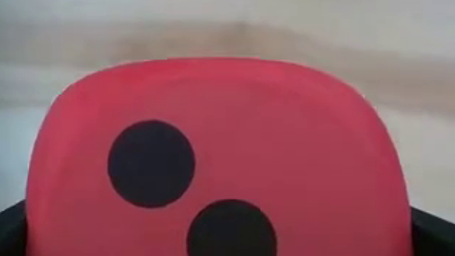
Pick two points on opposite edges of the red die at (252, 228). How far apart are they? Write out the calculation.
Real size ≈ 7.2 cm
Edge pixels: (29, 228), (410, 228)
Apparent size = 410 - 29 = 381 px
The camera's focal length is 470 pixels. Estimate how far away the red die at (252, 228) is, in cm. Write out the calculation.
Distance from the camera = focal length × real size / apparent size = 470 × 7.2 / 381 = 8.9 cm
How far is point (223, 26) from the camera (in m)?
0.210
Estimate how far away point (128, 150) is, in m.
0.088
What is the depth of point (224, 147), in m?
0.088
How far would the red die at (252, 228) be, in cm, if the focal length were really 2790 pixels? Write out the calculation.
Distance from the camera = focal length × real size / apparent size = 2790 × 7.2 / 381 = 52.7 cm
